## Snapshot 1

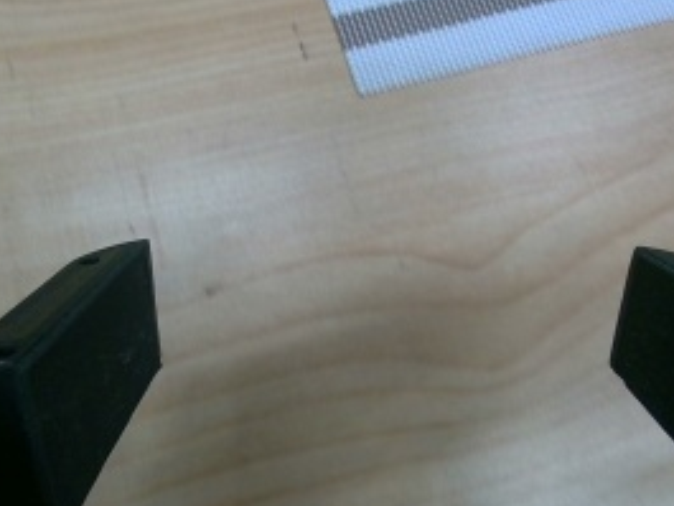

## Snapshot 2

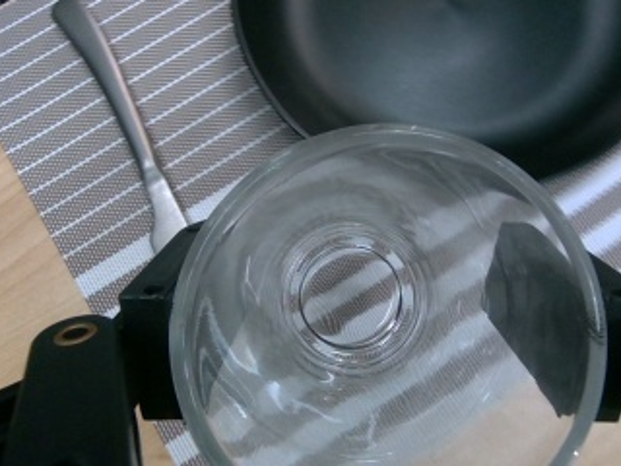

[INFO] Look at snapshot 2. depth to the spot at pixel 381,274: 17 centimetres
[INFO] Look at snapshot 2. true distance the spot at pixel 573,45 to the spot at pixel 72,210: 26 centimetres
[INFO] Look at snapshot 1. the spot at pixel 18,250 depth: 14 centimetres
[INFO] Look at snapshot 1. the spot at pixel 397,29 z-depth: 16 centimetres
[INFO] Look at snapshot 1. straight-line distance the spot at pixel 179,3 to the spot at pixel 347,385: 11 centimetres
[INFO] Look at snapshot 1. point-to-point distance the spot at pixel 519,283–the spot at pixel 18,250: 13 centimetres
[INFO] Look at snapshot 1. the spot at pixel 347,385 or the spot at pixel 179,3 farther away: the spot at pixel 179,3
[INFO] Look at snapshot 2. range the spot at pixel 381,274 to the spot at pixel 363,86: 10 centimetres
